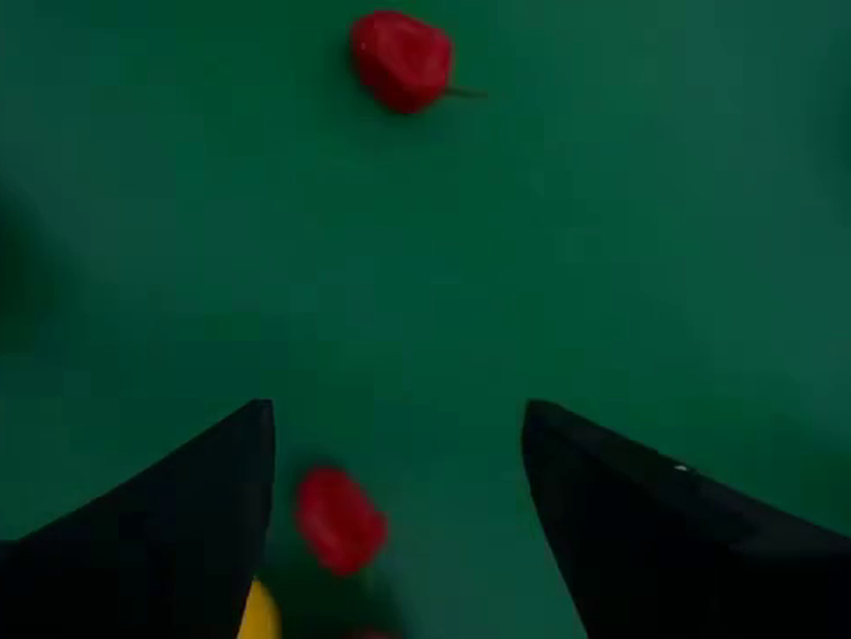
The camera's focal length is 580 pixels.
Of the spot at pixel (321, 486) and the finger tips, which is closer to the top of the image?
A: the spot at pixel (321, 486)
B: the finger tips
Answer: B: the finger tips
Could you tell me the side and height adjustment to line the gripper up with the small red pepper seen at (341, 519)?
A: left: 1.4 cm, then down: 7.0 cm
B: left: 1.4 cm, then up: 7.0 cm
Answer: A: left: 1.4 cm, then down: 7.0 cm
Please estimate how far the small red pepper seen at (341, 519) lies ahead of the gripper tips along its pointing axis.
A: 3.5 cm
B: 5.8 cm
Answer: B: 5.8 cm
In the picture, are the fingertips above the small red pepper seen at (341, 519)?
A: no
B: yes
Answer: B: yes
